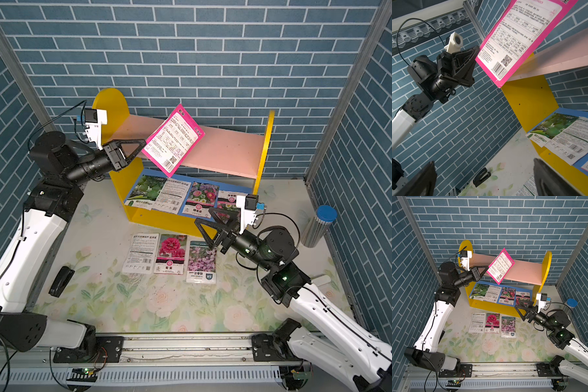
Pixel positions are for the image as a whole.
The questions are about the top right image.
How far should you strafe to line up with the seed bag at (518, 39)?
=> My estimate is 6.5 cm right.
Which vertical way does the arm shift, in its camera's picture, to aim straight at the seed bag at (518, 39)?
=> Go up.
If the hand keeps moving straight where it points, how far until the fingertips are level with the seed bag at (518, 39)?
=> The seed bag at (518, 39) is 16.5 cm ahead.
